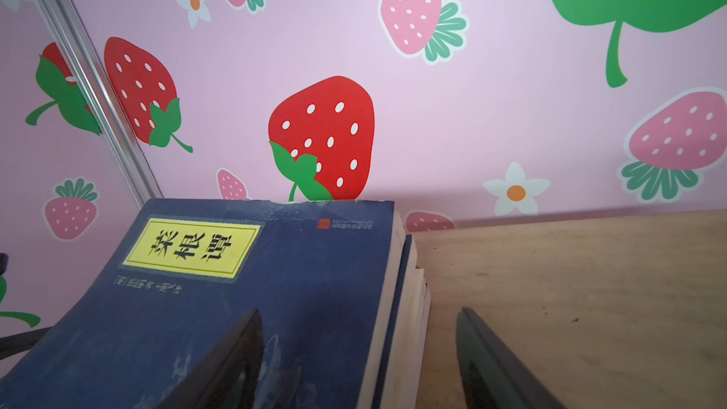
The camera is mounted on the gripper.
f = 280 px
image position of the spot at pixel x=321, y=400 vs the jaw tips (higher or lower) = lower
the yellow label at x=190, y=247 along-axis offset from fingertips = 7.0 cm
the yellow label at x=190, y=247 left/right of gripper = left
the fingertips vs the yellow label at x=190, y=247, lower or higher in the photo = lower
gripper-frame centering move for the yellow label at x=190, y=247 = 10.2 cm to the left, then 2.9 cm down
